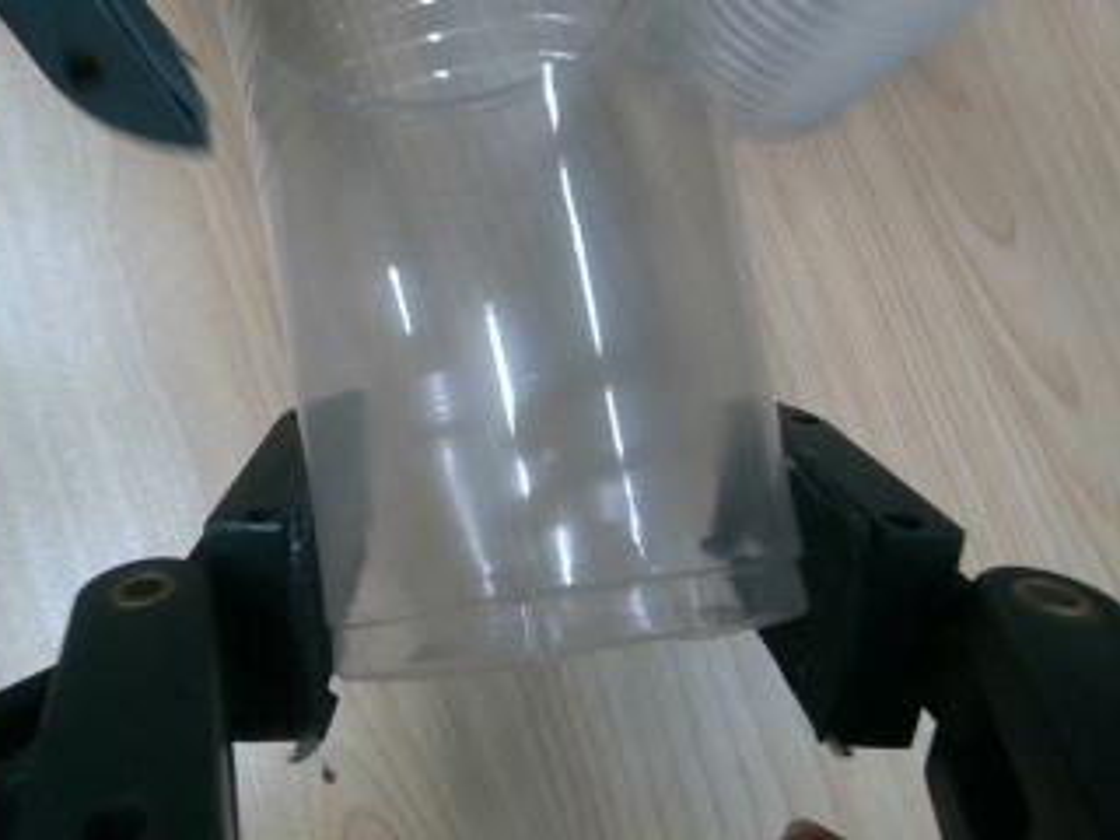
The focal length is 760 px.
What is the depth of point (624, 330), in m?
0.074
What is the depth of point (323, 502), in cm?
7.7
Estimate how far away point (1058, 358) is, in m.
0.218
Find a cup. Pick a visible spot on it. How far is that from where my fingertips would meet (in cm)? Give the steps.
Where the fingertips would meet: at (528, 463), depth ~ 11.2 cm
Cup: at (547, 484), depth ~ 7.2 cm
Forward = object depth - fingertip depth = 7.2 - 11.2 = -4.0 cm
Right of the fingertips ~ -0.1 cm
Down from the fingertips ~ 0.0 cm
Distance = sqrt(forward**2 + right**2 + down**2) = sqrt((-4.0)**2 + (-0.1)**2 + 0.0**2) = 4.0 cm
